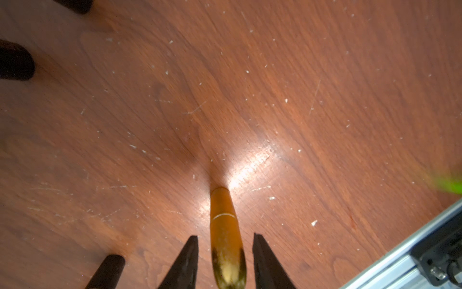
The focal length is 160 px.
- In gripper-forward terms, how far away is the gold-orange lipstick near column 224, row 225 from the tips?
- 6 millimeters.
